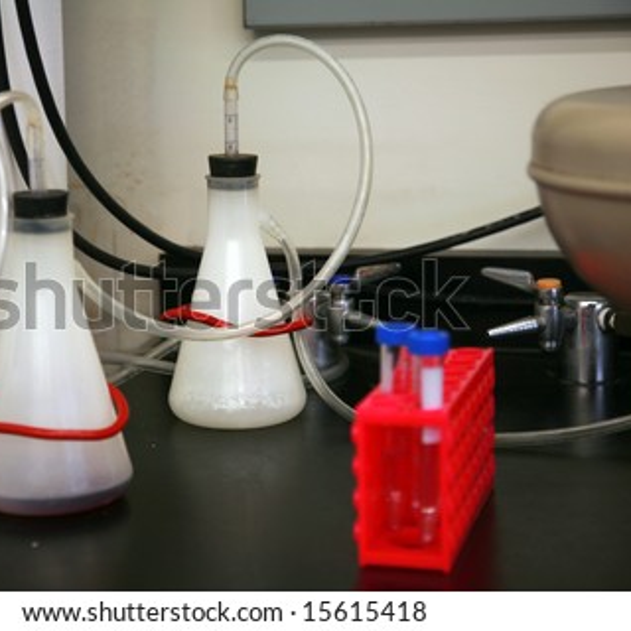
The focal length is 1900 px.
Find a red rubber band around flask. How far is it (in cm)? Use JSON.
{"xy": [42, 430], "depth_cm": 129.6}
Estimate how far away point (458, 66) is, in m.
1.73
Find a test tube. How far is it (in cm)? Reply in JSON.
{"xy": [428, 434], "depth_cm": 120.5}
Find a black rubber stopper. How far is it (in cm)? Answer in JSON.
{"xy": [40, 204], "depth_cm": 129.8}
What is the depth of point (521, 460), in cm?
143.6
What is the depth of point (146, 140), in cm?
180.4
